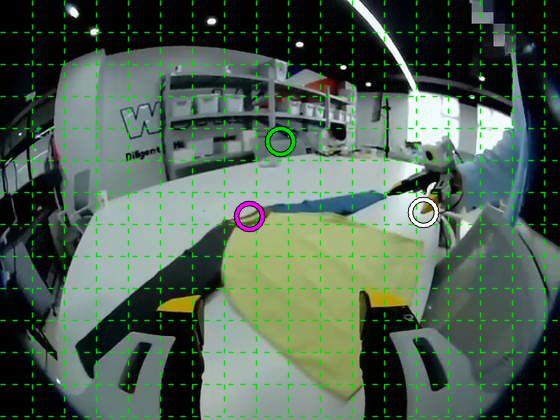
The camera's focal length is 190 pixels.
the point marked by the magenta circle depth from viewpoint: 0.488 meters
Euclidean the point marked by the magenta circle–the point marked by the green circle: 1.238 meters
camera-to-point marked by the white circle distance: 0.266 meters
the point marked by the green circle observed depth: 1.559 meters
